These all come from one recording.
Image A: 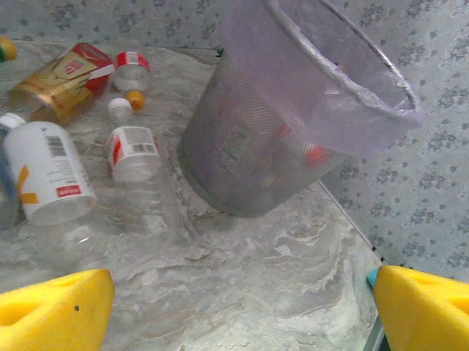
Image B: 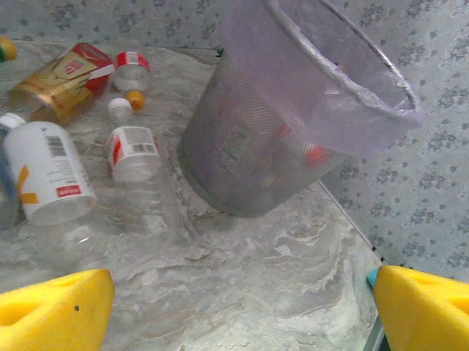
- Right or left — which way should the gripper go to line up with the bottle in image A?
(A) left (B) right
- (A) left
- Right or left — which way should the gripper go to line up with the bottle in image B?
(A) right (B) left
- (B) left
